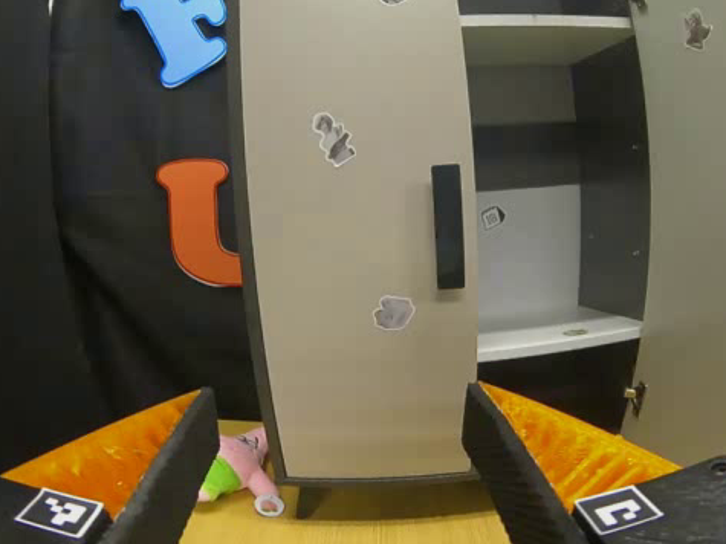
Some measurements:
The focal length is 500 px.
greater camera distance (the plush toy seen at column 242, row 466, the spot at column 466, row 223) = plush toy seen at column 242, row 466
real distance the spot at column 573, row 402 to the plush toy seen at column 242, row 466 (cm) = 58.0
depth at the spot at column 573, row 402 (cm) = 79.9
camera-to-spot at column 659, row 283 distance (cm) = 51.2
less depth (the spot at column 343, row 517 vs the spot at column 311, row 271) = spot at column 311, row 271
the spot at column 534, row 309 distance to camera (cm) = 84.5
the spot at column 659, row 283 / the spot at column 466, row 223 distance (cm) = 25.9
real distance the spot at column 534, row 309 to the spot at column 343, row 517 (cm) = 51.9
